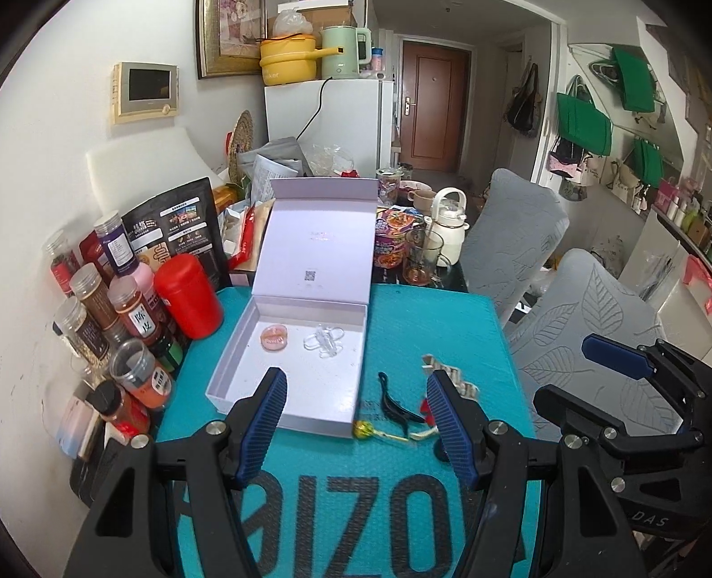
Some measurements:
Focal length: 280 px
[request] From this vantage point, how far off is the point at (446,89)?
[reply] Approximately 289.9 cm
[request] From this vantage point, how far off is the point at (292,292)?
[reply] Approximately 49.7 cm
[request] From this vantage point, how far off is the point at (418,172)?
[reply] Approximately 357.5 cm
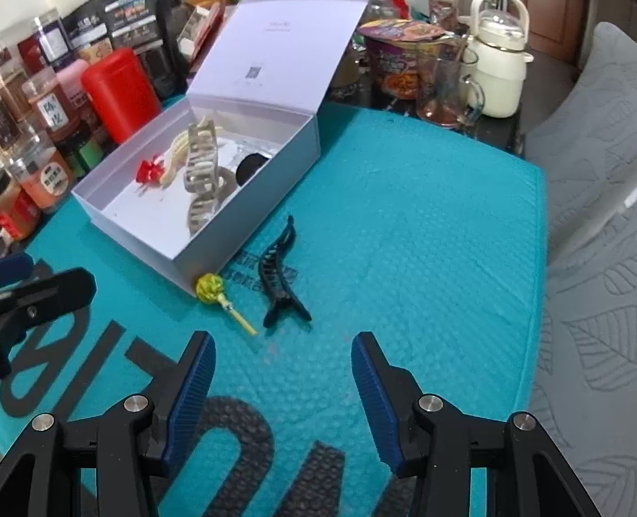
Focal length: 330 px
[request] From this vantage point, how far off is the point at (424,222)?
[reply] Approximately 31.0 cm
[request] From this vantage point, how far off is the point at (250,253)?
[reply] Approximately 31.2 cm
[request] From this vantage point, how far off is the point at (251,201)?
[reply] Approximately 30.3 cm
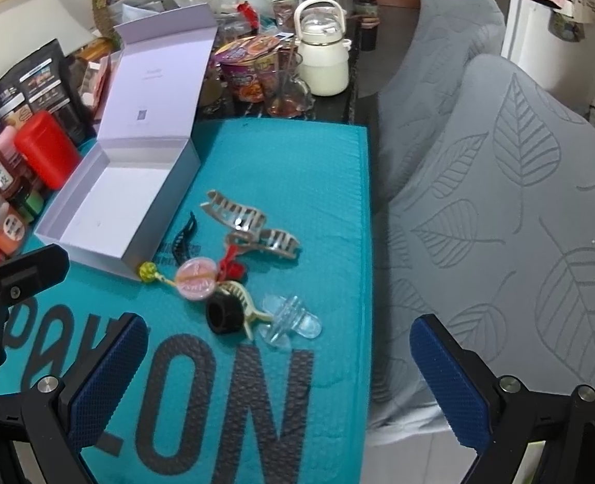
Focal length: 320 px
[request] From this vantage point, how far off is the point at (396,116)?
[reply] Approximately 75.1 cm
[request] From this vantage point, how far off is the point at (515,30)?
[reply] Approximately 113.7 cm
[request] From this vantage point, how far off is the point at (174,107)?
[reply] Approximately 46.0 cm
